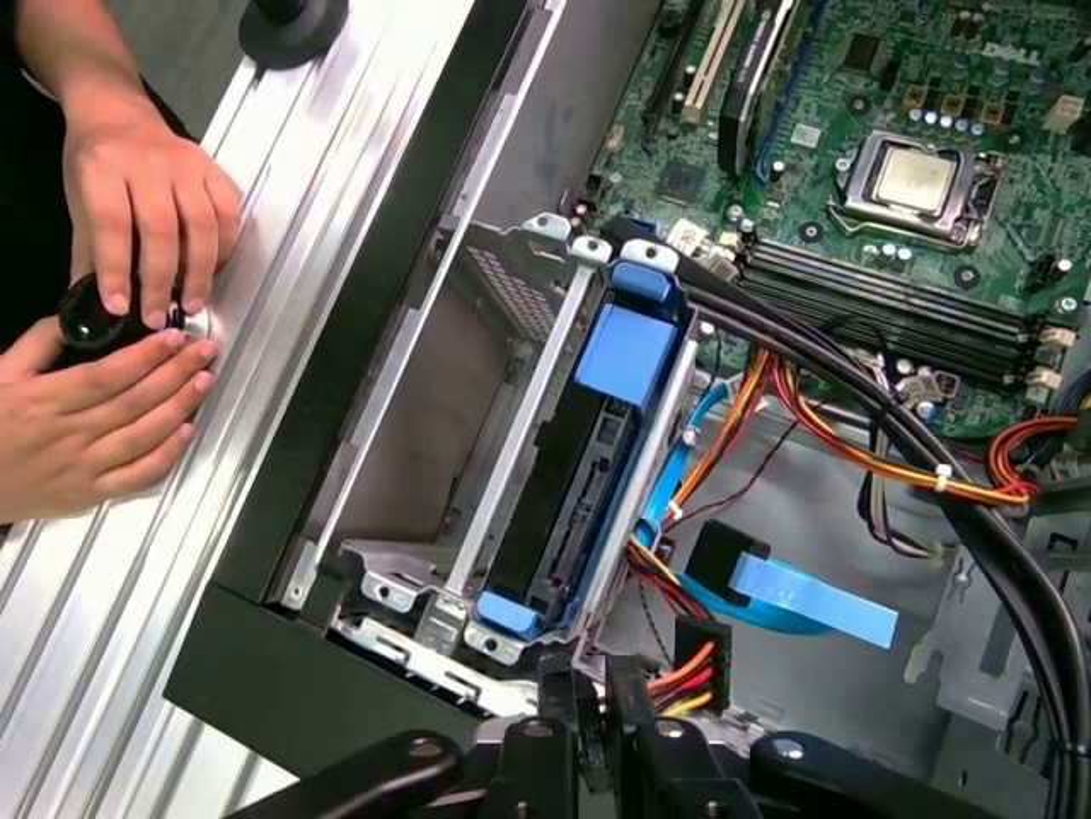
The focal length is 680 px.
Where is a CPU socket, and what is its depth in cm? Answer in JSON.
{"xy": [904, 186], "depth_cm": 33.1}
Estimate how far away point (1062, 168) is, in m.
0.324
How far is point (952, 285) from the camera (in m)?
0.324
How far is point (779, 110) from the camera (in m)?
0.344
